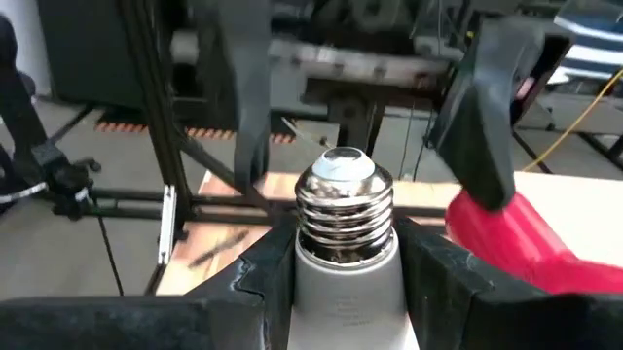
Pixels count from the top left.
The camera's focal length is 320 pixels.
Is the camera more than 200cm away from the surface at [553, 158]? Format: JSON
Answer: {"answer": true}
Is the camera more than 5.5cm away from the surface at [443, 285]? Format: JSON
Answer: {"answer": true}
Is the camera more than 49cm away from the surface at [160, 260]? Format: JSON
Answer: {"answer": true}
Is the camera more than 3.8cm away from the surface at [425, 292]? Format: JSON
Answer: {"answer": true}
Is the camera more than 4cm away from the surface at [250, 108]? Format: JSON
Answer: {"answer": true}
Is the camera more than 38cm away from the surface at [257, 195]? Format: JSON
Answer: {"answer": true}
